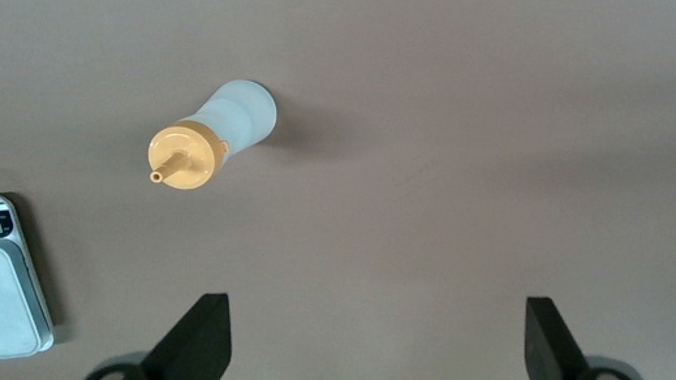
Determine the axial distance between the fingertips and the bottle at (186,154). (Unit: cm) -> 23.1cm.
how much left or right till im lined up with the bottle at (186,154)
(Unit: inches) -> Left 6.5in.
